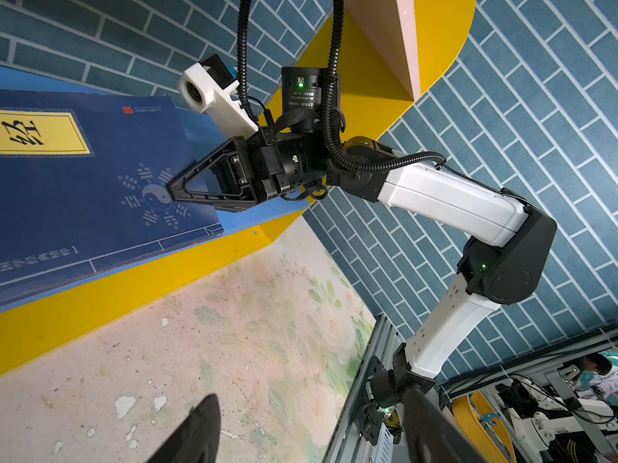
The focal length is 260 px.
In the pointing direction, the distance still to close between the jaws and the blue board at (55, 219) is 10.5 cm.
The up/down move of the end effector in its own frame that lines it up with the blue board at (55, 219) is 3.0 cm up.
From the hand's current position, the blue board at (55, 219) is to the left.
